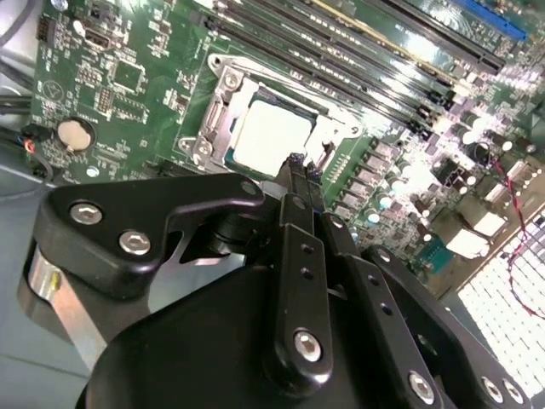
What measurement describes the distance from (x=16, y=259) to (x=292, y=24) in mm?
193

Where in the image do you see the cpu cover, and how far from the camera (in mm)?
[223,93], 200 mm

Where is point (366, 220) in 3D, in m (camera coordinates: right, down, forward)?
(0.070, 0.013, 0.250)

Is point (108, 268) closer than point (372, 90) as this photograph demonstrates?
Yes

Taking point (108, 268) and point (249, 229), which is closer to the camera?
point (108, 268)

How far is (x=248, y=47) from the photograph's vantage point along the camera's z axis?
189 mm

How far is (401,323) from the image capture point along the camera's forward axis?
80 mm

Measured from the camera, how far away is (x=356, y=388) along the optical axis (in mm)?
67

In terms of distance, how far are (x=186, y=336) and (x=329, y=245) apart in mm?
59

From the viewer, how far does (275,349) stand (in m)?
0.060

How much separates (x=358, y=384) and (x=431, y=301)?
47 millimetres

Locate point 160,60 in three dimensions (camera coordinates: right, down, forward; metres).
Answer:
(-0.064, -0.082, 0.195)

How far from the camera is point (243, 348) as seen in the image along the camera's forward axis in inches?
2.53

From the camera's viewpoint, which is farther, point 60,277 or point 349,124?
point 349,124

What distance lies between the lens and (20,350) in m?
0.186

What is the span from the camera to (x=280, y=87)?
200 millimetres

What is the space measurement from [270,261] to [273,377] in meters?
0.036

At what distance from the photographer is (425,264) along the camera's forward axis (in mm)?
267
